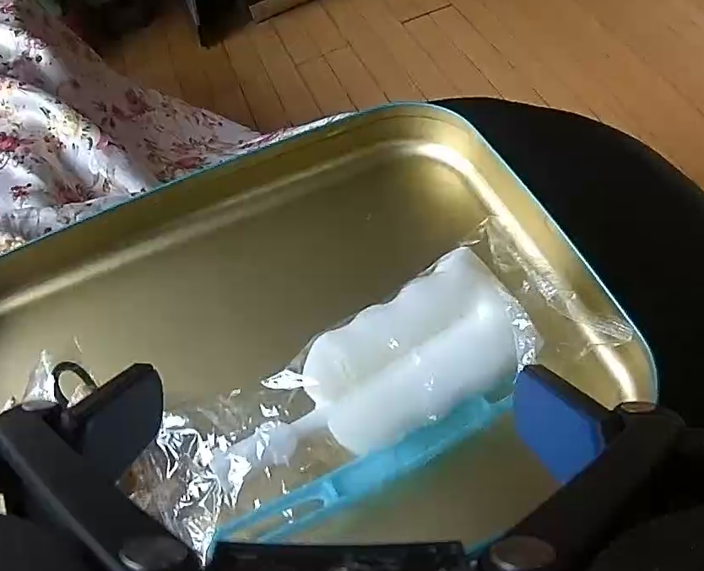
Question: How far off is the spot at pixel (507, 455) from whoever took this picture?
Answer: It's about 22.4 centimetres away.

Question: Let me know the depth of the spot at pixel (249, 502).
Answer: 21.3 centimetres or so.

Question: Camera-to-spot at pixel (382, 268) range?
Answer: The camera is 28.4 centimetres from the spot at pixel (382, 268).

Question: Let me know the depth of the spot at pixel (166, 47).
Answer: Roughly 103.9 centimetres from the viewpoint.

